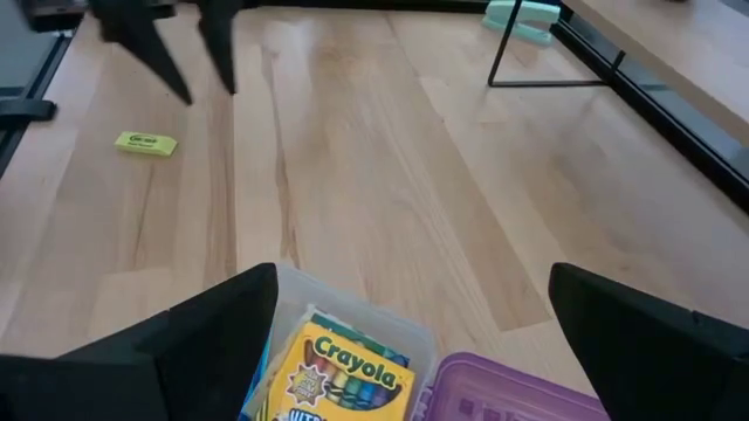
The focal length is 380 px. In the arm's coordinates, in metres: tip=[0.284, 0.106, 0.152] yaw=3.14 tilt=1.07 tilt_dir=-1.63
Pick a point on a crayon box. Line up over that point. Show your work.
Crayon box: at (345, 378)
Spot straight below the gripper: (369, 394)
Gap right in the picture ≈ -0.013 m
Gap up in the picture ≈ 0.008 m
Picture right, in the arm's axes = (cos(yaw), sin(yaw)) = (cos(3.14), sin(3.14)) = (-1.000, 0.002)
Picture up, in the arm's axes = (-sin(yaw), cos(yaw)) = (-0.002, -1.000)
Move = gap right × picture right + gap up × picture up = -0.013 × (-1.000, 0.002) + 0.008 × (-0.002, -1.000) = (0.013, -0.008) m
New position = tip + move = (0.284, 0.106) + (0.013, -0.008) = (0.297, 0.098) m
Length of the move = √(0.013² + (-0.008)²) = 0.015 m
Lined up before moving (within 0.02 m)? 0.015 < 0.02, so yes
